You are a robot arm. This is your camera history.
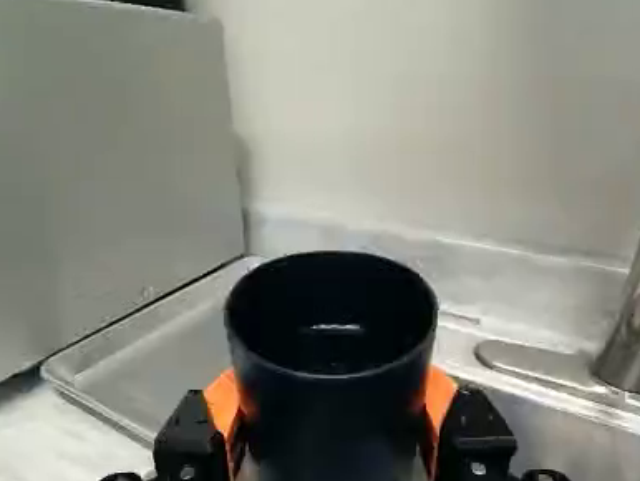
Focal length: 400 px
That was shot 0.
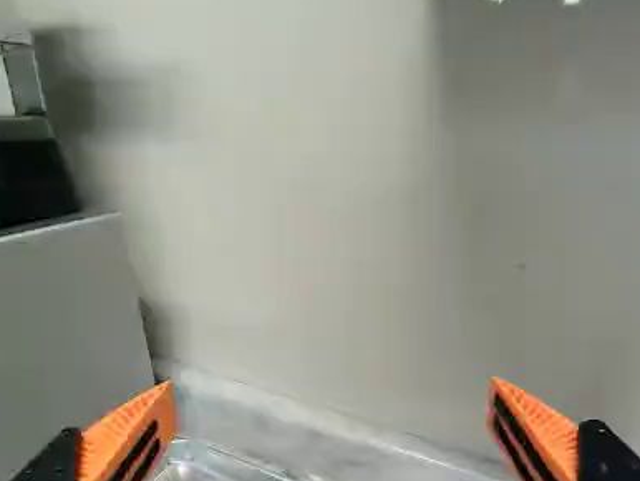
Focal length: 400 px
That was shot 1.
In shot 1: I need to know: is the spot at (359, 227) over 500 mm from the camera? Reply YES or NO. NO
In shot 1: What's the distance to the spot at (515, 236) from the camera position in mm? 322 mm
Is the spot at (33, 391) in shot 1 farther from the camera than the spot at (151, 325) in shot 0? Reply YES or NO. NO
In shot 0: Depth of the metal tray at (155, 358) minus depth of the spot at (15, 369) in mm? 68 mm
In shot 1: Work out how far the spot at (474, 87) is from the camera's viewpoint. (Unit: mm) 313 mm
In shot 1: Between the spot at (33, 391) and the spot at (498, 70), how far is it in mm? 467 mm
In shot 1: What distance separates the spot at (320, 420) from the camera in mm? 434 mm
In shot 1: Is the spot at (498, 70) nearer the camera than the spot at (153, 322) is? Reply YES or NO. YES
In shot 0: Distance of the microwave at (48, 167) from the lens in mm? 354 mm
